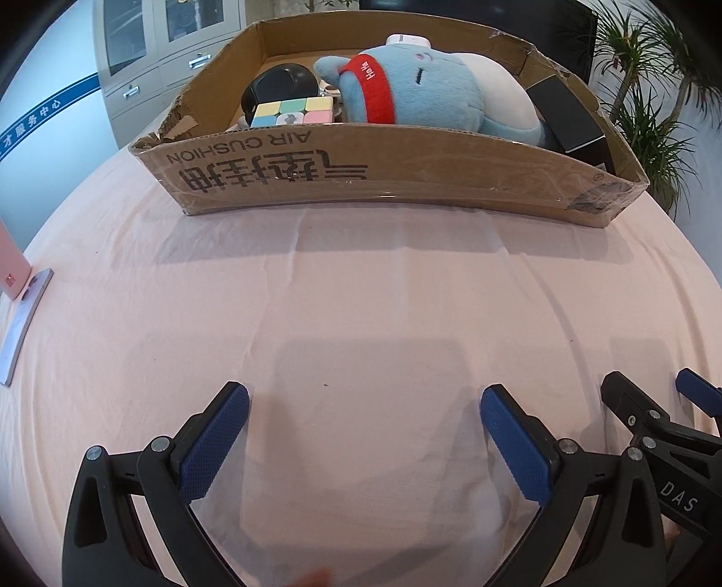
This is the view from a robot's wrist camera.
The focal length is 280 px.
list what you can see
A cardboard box holding a blue plush, a pastel puzzle cube and some black items, plus a cloth-covered table, black and blue gripper jaws, a plant, a white cabinet and a dark screen.
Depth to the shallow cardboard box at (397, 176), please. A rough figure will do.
Approx. 0.13 meters
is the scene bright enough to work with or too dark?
bright enough, well lit
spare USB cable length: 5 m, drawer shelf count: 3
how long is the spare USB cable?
5 m
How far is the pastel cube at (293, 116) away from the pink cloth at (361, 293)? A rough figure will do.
Approx. 0.11 meters
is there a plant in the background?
yes, on the right
